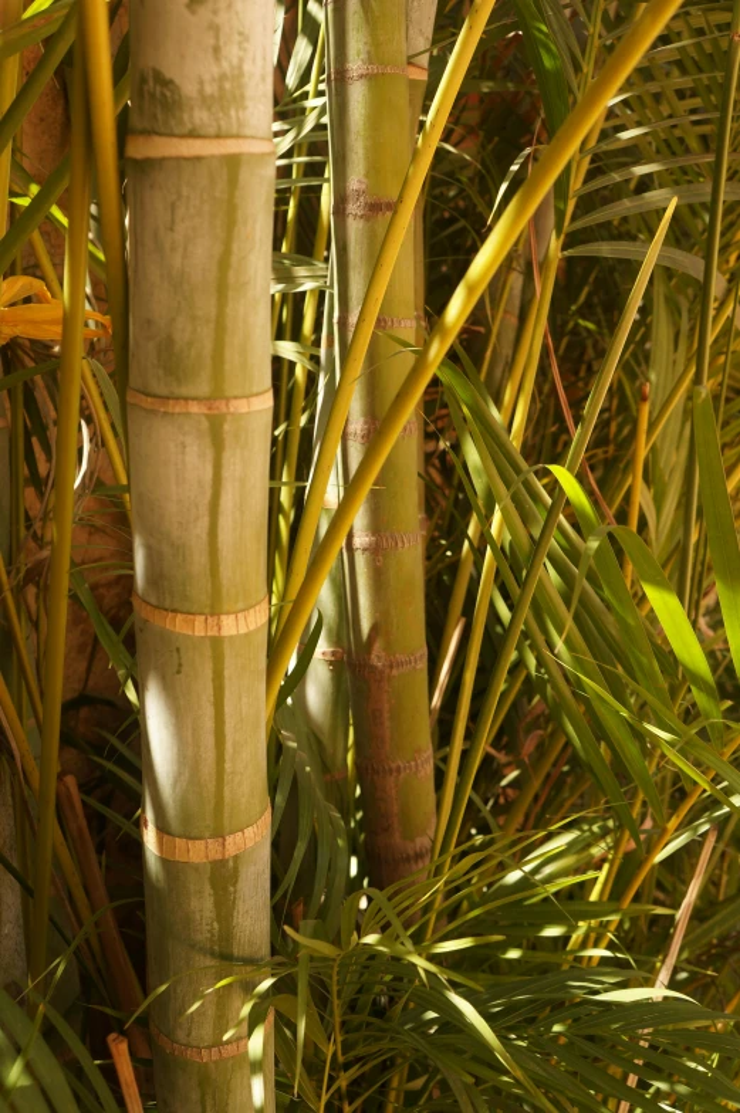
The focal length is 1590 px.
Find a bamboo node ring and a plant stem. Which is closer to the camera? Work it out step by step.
Bamboo node ring: at (200, 403), depth ≈ 87.6 cm
Plant stem: at (66, 497), depth ≈ 97.7 cm
Depths: 87.6 < 97.7
Closer: bamboo node ring
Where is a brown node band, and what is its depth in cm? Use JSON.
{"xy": [195, 146], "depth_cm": 83.4}
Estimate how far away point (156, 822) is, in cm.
97.8
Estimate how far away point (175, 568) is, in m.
0.911
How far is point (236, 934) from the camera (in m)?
1.005
